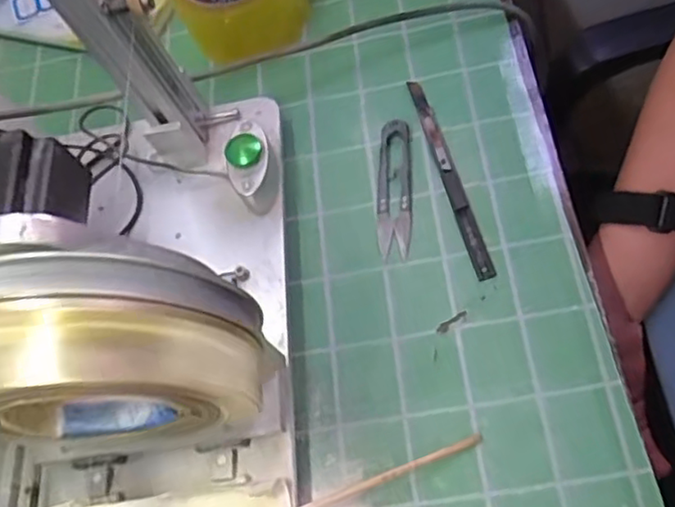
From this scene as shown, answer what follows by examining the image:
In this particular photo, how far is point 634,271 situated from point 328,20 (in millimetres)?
298

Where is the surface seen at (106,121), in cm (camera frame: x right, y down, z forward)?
(-16.6, -9.6, 48.3)

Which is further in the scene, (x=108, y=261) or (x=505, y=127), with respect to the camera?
(x=505, y=127)

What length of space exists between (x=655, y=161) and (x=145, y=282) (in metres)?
0.350

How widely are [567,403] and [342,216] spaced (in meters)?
0.187

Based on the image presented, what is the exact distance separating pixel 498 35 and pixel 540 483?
0.313m

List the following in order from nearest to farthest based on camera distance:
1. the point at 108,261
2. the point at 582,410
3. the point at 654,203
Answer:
the point at 108,261 < the point at 582,410 < the point at 654,203

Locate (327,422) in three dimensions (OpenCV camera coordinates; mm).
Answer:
(-6, 99, 375)

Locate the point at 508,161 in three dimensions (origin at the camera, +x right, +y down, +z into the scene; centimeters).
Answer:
(11.4, -6.1, 42.0)

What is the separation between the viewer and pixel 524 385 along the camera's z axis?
0.356m

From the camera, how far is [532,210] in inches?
15.78

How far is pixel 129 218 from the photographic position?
0.442 metres

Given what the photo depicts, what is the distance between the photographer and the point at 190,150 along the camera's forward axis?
44.6cm

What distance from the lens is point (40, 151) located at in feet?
1.180

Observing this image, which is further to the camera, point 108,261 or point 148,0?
point 148,0

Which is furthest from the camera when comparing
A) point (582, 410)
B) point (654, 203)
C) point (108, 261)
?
point (654, 203)

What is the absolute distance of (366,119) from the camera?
0.458 meters

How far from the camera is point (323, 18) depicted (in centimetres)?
50.9

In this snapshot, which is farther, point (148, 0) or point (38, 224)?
point (148, 0)

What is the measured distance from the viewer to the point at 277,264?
1.335ft

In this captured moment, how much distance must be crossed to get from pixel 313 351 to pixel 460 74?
224mm

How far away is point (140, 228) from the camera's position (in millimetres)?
440

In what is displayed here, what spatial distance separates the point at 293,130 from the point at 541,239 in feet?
0.641
